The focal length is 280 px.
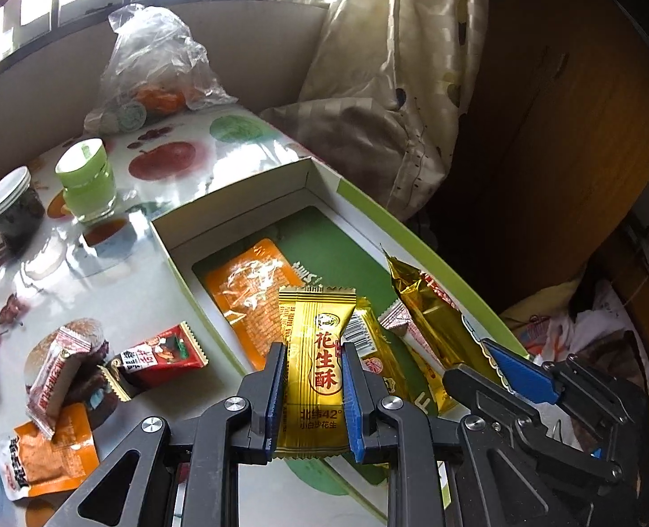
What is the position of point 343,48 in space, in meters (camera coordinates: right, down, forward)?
(0.051, -0.494, 0.487)

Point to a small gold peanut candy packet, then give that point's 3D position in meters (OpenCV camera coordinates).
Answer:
[314, 366], at (-0.004, 0.041, 0.106)

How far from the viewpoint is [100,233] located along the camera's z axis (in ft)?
0.60

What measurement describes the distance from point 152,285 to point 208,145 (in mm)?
198

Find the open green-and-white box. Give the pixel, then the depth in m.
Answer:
(231, 194), 0.196 m

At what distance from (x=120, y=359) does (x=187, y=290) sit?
0.06 m

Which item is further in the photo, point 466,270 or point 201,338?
point 466,270

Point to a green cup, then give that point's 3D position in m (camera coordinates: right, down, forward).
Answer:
(86,178), at (-0.201, -0.078, 0.161)

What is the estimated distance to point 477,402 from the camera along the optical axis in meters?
0.10

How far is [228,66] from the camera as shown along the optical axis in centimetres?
43.7

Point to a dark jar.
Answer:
(14, 209)

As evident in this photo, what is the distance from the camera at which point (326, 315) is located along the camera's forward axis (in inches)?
4.93

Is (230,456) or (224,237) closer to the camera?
(230,456)

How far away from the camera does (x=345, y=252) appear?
0.710 ft

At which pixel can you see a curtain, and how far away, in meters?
(392, 93), 0.479 meters

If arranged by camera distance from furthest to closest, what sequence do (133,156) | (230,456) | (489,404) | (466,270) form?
(466,270) > (133,156) > (489,404) > (230,456)

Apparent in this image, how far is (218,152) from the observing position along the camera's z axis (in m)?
0.28

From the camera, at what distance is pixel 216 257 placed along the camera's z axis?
189 mm

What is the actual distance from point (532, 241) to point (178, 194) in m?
0.88

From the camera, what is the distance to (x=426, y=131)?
48.6cm

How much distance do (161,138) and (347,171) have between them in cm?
36.2

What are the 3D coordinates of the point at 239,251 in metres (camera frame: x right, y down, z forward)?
(-0.062, -0.009, 0.195)

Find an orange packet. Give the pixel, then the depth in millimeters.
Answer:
[254, 290], 169 millimeters
